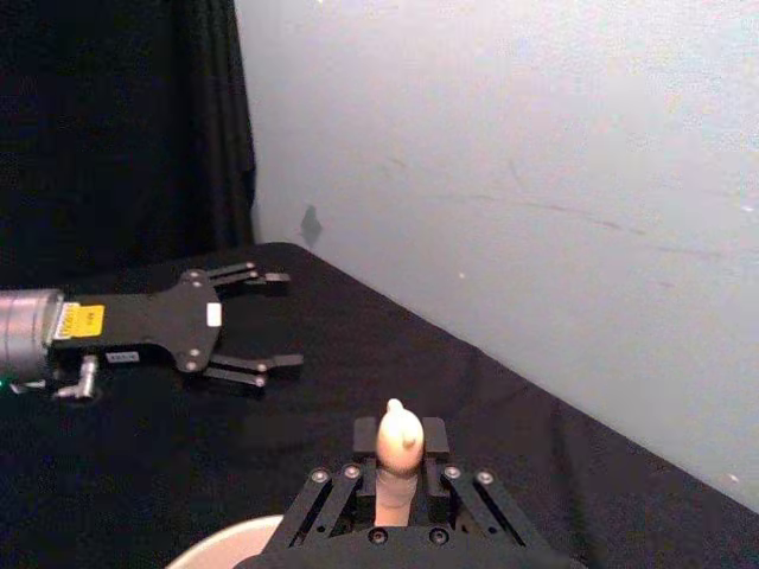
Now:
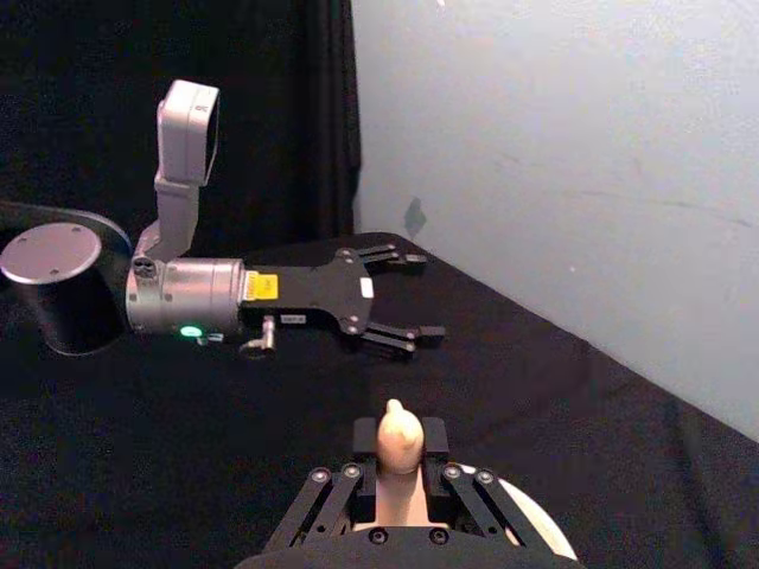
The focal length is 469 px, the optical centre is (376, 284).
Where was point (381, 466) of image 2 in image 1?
on the gripper
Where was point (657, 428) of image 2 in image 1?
[542, 436]
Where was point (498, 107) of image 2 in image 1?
[383, 109]
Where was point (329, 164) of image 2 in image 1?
[219, 169]
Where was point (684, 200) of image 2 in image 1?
[558, 204]
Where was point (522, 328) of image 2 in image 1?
[415, 338]
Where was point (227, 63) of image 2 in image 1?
[93, 58]
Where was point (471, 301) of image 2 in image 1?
[365, 312]
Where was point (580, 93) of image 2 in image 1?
[458, 95]
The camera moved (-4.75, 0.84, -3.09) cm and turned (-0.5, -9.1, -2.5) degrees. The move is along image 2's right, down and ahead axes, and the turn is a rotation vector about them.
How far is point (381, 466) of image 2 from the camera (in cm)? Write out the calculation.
Same point in image 1: it moves with the camera, so can't triangulate
Depth ~ 14.8 cm
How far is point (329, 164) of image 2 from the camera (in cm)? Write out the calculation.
Same point in image 1: (219, 169)
Lens distortion: small
Corrected for the turn = (219, 169) rotated by (0.5, 9.1, 2.5) degrees = (303, 164)
Disparity in x = 303 - 329 = -26 px
Pixels from centre = 303 - 376 = -73 px
Depth = (focal length * move right - pixels from centre * move ahead) / disparity = (469 * (-4.75) - (-73) * (-3.09)) / (-26) = (-2227.75 - 225.57) / (-26) = -2453.32 / (-26) = 94.4 cm
